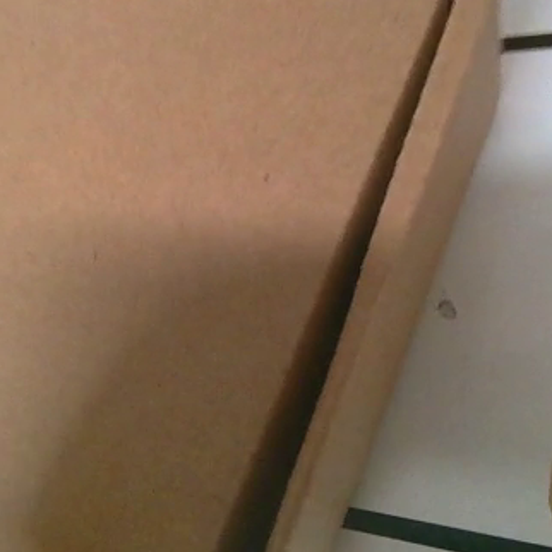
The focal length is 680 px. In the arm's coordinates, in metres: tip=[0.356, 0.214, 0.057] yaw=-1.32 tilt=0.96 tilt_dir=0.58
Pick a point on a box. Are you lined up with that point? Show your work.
Box: at (86, 213)
Going straight down, the gripper lands at: (247, 471)
Error right in the picture: about -0.030 m
Error up in the picture: about 0.045 m
Picture right, in the arm's axes = (cos(yaw), sin(yaw)) = (cos(-1.32), sin(-1.32)) = (0.248, -0.969)
Picture up, in the arm's axes = (-sin(yaw), cos(yaw)) = (0.969, 0.248)
Move = error right * picture right + error up * picture up = -0.030 * (0.248, -0.969) + 0.045 * (0.969, 0.248) = (0.036, 0.040) m
New position = tip + move = (0.356, 0.214) + (0.036, 0.040) = (0.392, 0.254) m
Length of the move = sqrt(0.036^2 + 0.040^2) = 0.054 m
Lined up (within 0.02 m)? 0.054 >= 0.02, so no
